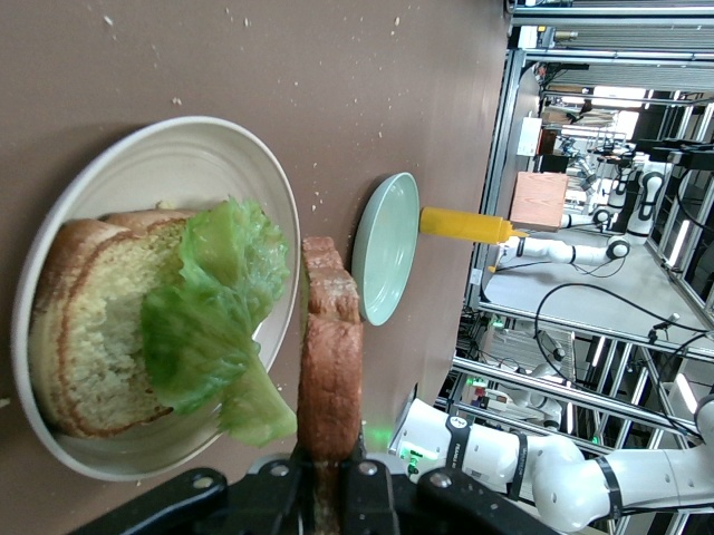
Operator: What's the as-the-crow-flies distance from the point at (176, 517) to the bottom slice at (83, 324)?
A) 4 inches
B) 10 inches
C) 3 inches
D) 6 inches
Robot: A) 4 inches
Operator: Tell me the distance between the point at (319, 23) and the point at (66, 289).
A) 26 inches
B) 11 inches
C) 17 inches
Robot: B) 11 inches
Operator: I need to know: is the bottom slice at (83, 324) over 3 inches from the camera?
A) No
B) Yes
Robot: B) Yes
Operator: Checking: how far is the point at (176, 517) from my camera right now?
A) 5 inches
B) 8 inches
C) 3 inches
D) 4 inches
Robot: D) 4 inches
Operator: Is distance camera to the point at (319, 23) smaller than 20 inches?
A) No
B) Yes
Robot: B) Yes
